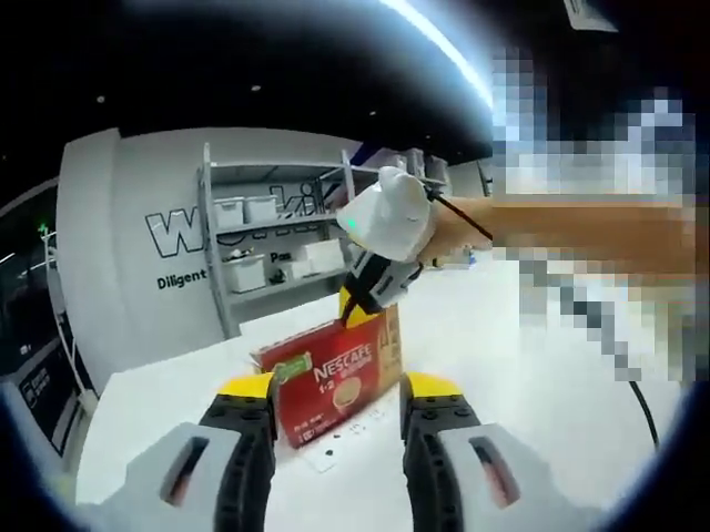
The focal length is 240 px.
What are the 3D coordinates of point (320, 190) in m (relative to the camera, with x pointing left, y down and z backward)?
(0.364, -1.012, -2.897)

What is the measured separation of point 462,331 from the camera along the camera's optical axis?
0.536 m

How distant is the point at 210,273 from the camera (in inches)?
81.20

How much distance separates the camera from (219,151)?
2.035 m

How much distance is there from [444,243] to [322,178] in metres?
2.899

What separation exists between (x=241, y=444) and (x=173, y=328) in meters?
2.462

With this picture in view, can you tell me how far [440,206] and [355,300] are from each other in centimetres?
15.2

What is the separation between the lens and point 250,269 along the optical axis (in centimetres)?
180.7

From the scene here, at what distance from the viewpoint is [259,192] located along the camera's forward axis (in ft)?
7.802

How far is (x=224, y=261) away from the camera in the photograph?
1814 mm

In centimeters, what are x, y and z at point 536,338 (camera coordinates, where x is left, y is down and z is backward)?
(-42.9, 15.9, -39.1)

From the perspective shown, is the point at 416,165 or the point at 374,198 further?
the point at 416,165

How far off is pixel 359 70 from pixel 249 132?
1.433 meters

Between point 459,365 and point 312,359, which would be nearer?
point 312,359

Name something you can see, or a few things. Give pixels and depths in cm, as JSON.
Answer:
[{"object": "red Nescafe coffee box", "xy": [328, 378], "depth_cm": 29.5}, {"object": "white table", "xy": [534, 378], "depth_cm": 28.0}, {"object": "small white strip", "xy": [322, 461], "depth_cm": 23.3}]

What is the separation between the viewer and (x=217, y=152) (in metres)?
2.031

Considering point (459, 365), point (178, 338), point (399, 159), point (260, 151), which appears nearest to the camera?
point (459, 365)

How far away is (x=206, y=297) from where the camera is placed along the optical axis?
2.036 meters
